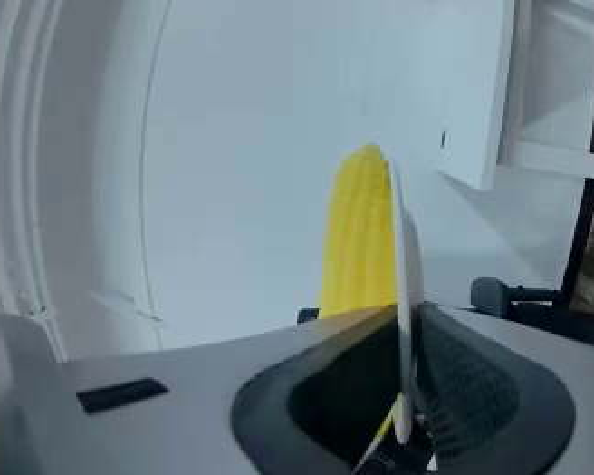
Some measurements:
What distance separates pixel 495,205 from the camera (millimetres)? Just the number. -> 918
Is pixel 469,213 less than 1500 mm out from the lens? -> Yes
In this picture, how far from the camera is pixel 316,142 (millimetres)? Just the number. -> 1108
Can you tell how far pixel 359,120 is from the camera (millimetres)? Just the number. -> 1016
